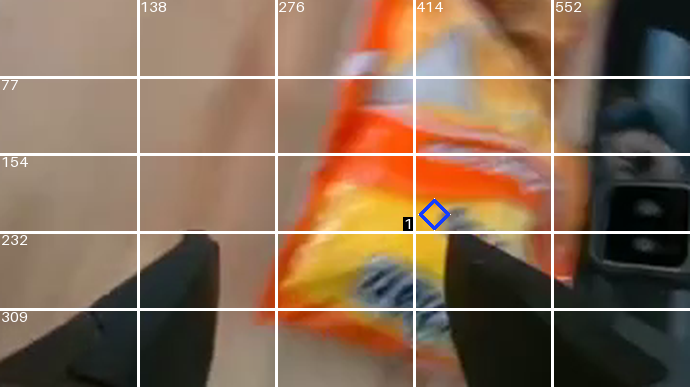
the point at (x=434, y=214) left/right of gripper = right
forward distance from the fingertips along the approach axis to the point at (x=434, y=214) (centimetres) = 4.9
